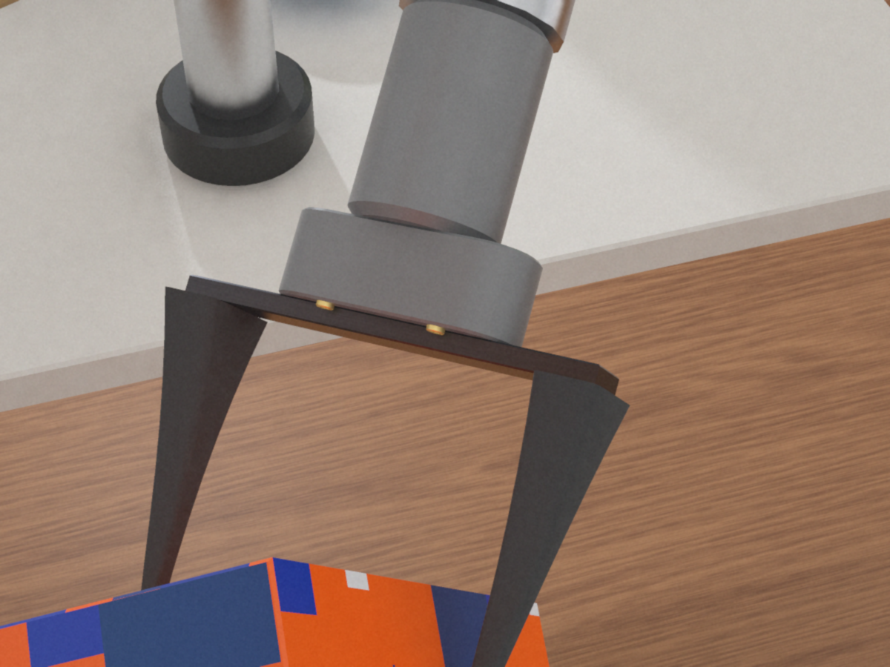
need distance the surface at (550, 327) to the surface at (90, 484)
roughly 1.6 feet
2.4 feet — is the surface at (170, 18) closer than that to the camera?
no
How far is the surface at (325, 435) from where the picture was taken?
roughly 5.1 feet
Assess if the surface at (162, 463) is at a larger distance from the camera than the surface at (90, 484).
no
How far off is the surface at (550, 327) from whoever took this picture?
roughly 5.4 feet
